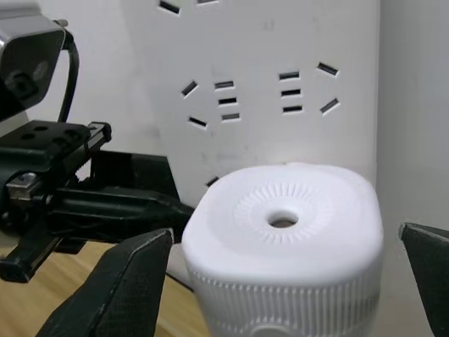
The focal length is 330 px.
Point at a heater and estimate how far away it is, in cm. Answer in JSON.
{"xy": [285, 230], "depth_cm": 9.4}
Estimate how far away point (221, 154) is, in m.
0.129
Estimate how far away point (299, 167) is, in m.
0.114
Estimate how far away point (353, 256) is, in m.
0.085
